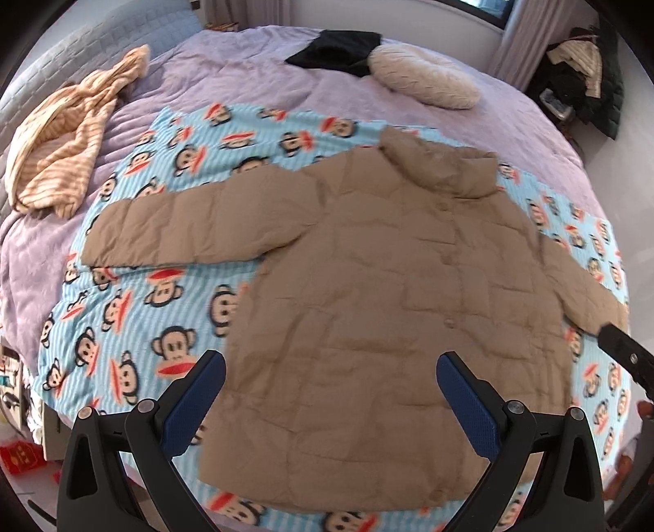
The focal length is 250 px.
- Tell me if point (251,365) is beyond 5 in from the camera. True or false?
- true
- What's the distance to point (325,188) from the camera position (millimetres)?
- 384 mm
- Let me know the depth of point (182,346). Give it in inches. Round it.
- 12 in
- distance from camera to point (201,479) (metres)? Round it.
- 0.21 m
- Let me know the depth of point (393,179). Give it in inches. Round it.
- 15 in
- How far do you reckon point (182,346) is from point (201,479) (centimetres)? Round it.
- 19 cm
